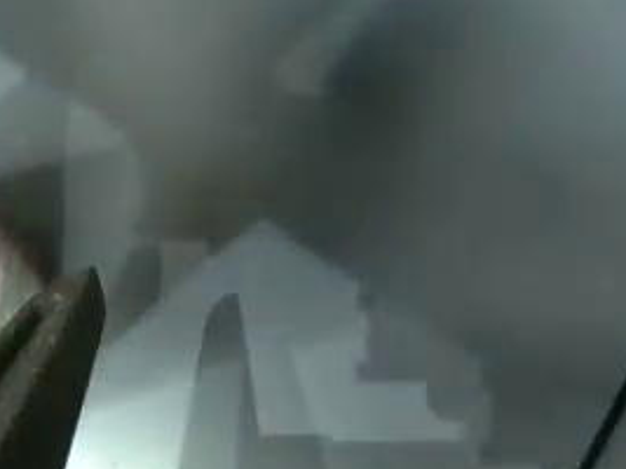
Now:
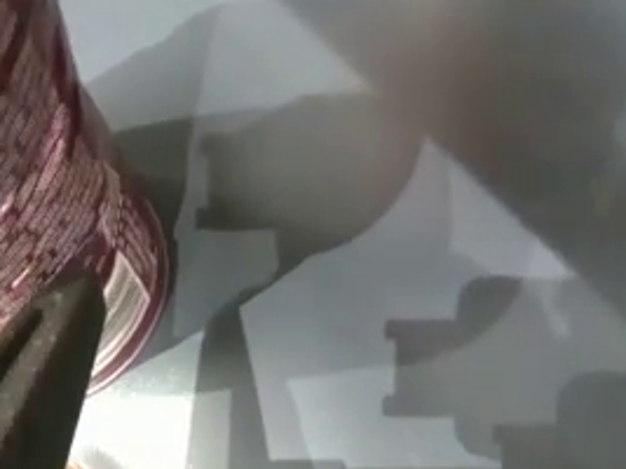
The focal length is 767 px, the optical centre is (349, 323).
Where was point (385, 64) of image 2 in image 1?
[48, 53]
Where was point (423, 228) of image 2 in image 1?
[99, 204]
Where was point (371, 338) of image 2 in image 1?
hidden
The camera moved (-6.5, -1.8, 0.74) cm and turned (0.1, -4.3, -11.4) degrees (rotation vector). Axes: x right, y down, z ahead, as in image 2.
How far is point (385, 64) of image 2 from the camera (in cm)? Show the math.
Same point in image 1: (48, 53)
Lens distortion: small
With the camera's turn undone = (48, 53) rotated by (-0.1, 4.3, 11.4) degrees = (170, 14)
Shift in x = 170 - 385 = -215 px
Pixels from centre = 170 - 349 = -179 px
Depth = (focal length * move right - pixels from centre * move ahead) / shift = (767 * (-6.5) - (-179) * 0.74) / (-215) = (-4985.5 - (-132.46)) / (-215) = -4853.04 / (-215) = 22.6 cm
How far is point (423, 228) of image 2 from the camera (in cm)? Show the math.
Same point in image 1: (99, 204)
Lens distortion: small
With the camera's turn undone = (99, 204) rotated by (-0.1, 4.3, 11.4) degrees = (188, 167)
Shift in x = 188 - 423 = -235 px
Pixels from centre = 188 - 349 = -161 px
Depth = (focal length * move right - pixels from centre * move ahead) / shift = (767 * (-6.5) - (-161) * 0.74) / (-235) = (-4985.5 - (-119.14)) / (-235) = -4866.36 / (-235) = 20.7 cm
